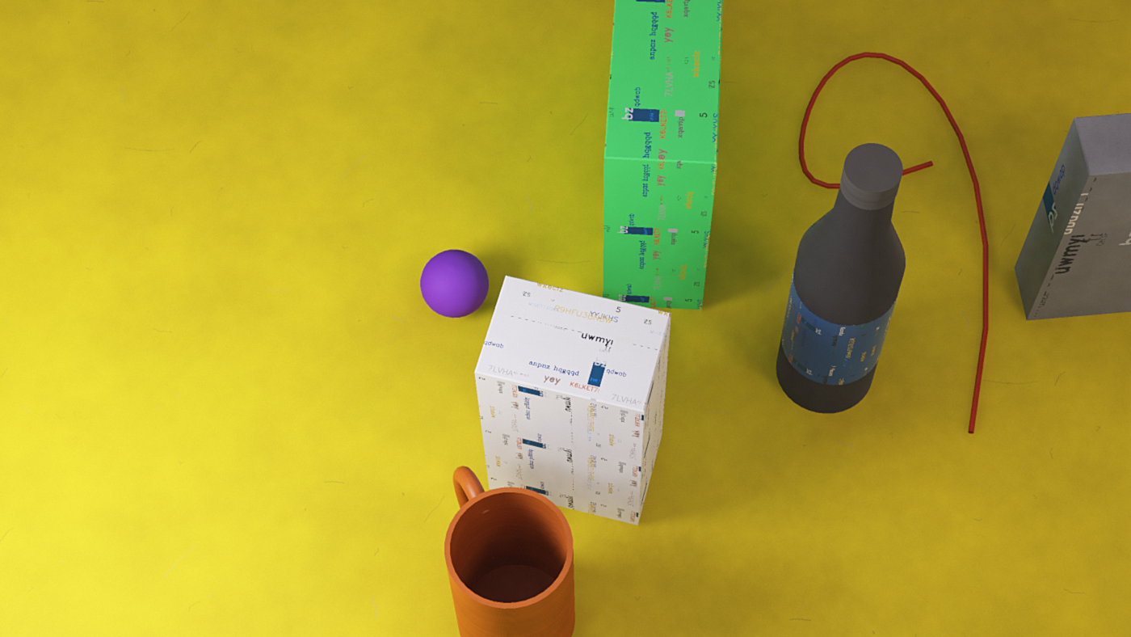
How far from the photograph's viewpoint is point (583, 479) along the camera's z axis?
107.7 centimetres

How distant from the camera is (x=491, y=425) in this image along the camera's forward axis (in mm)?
1045

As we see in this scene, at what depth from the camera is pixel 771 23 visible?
1289 mm

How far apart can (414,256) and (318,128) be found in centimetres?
12.0

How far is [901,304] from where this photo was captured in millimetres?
1185

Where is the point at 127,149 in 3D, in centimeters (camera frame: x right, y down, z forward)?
(-29.1, -11.2, 124.7)

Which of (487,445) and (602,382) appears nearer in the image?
(602,382)

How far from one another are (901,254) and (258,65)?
1.589ft

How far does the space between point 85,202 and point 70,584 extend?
264mm

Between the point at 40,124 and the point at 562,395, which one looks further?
the point at 40,124

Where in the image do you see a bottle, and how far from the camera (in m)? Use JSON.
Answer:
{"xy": [844, 288], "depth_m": 1.020}

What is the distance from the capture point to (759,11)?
50.95 inches

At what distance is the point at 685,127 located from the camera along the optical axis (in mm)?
1046

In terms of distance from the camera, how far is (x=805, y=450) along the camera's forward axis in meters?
1.138

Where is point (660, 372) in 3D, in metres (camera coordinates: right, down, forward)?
(0.052, 0.029, 1.023)

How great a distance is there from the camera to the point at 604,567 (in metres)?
1.105

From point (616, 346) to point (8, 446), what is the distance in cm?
40.2

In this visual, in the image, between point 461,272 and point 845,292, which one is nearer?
point 845,292
